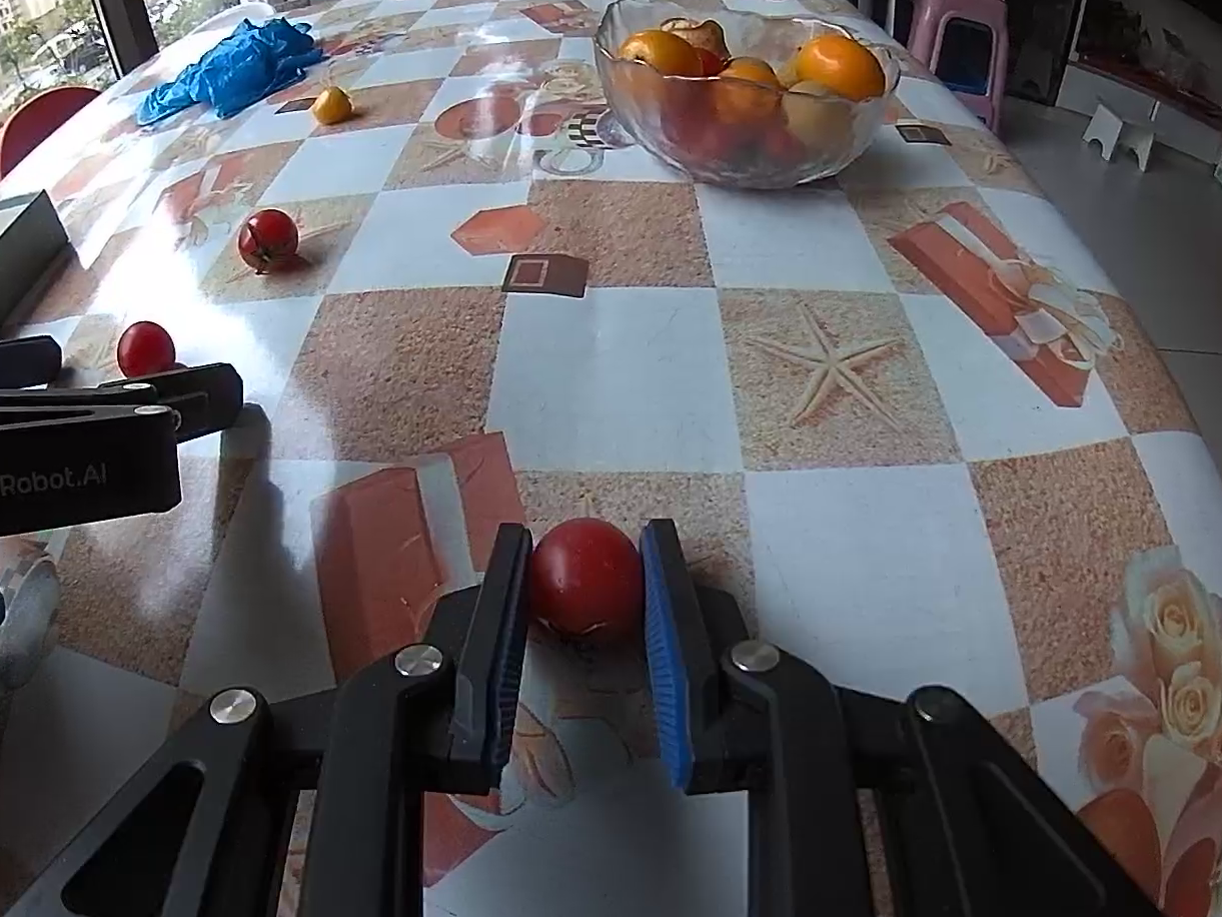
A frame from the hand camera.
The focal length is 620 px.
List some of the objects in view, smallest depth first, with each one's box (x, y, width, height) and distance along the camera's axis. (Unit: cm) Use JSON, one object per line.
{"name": "orange fruit", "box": [793, 33, 93, 69], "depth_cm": 19.5}
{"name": "orange fruit", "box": [618, 29, 84, 48], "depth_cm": 20.0}
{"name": "orange fruit", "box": [719, 57, 63, 32], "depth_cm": 21.3}
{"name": "orange fruit", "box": [310, 86, 43, 39], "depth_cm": 28.2}

